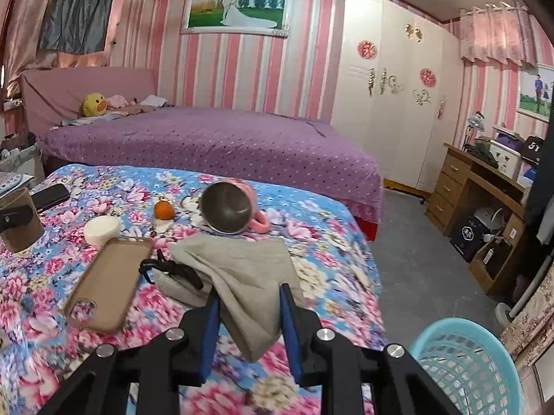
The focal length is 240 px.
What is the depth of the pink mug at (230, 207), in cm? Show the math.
Real size ≈ 7.8 cm
Opposite edges: (218, 181), (241, 231)
Size in pixels = √((241 - 218)² + (231 - 181)²) = 55 px
Depth = focal length · real size / size in pixels = 240 · 7.8 / 55 = 34.0 cm
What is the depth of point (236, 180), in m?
0.329
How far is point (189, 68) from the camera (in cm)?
243.0
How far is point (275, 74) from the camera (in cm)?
238.5
